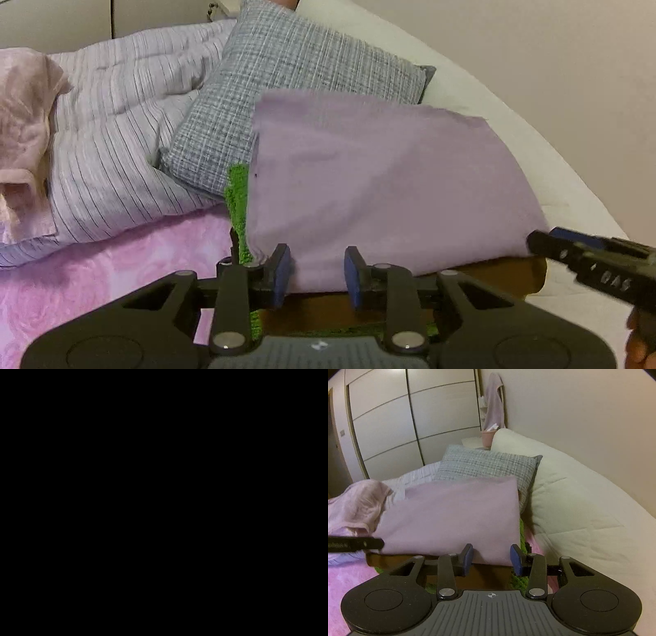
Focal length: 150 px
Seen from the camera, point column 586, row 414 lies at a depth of thirty-nine centimetres.
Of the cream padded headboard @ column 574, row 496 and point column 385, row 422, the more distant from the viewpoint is point column 385, row 422.
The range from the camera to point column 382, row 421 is one hundred thirty-seven centimetres.
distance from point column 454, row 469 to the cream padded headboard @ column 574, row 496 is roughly forty-six centimetres
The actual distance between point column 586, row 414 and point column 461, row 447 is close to fifty-five centimetres.
